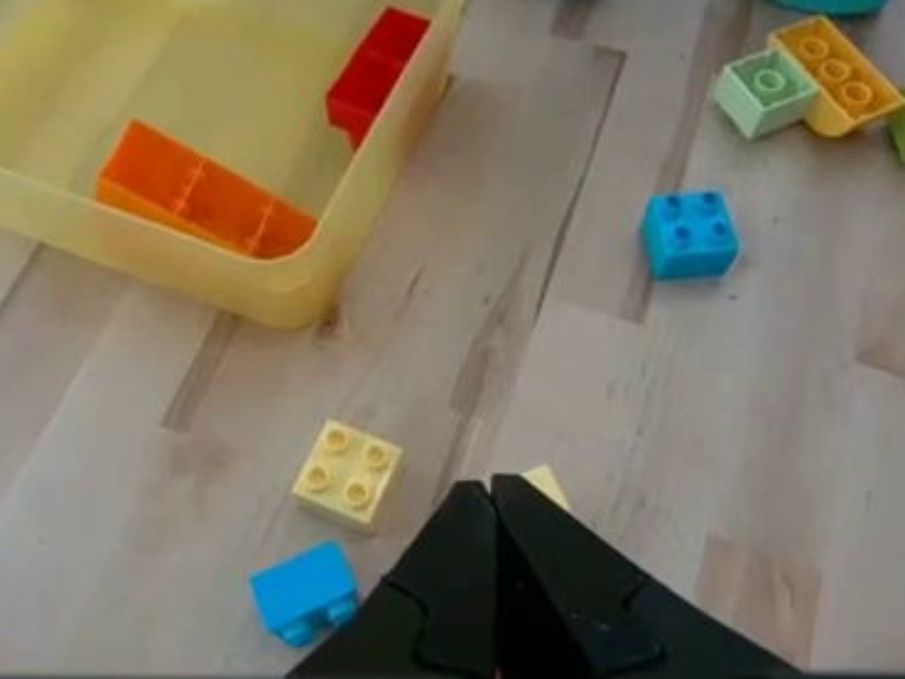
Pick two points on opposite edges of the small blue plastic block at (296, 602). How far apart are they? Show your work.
True size ≈ 3.1 cm
Opposite edges: (264, 617), (351, 577)
Apparent size = √((351 - 264)² + (617 - 577)²) = 96 px
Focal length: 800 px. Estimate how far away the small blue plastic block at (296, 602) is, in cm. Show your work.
Depth = focal length · true size / apparent size = 800 · 3.1 / 96 = 25.8 cm
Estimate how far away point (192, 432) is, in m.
0.32
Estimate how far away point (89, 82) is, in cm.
40.7
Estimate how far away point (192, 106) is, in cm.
39.8
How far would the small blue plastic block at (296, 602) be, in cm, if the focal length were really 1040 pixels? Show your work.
Depth = focal length · true size / apparent size = 1040 · 3.1 / 96 = 33.6 cm
